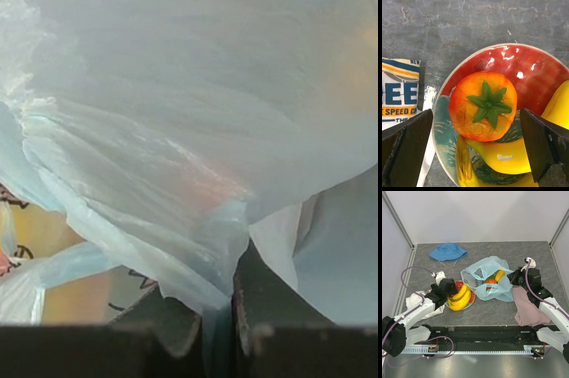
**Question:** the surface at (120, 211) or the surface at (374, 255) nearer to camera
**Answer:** the surface at (120, 211)

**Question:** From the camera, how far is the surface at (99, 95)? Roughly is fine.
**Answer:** 13cm

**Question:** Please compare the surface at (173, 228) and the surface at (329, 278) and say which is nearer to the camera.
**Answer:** the surface at (173, 228)

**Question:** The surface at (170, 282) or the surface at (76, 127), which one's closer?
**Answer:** the surface at (170, 282)

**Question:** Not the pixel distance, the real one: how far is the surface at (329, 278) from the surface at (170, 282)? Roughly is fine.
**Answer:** 22cm

